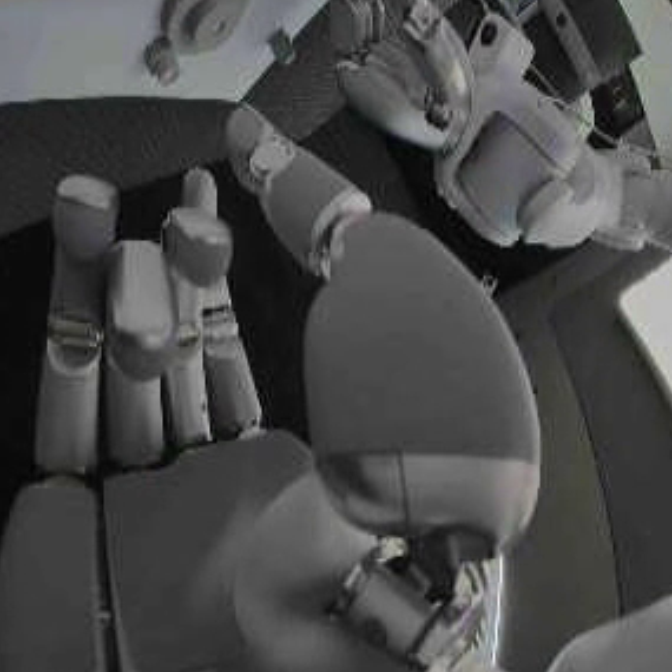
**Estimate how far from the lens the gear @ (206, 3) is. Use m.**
0.120 m.

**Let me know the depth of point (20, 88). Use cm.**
8.1 cm.

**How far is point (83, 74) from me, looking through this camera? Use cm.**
11.0 cm.

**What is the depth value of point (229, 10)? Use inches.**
5.3 in.

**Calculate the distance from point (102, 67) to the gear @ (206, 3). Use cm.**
6.9 cm.

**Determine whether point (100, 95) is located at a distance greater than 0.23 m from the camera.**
No.

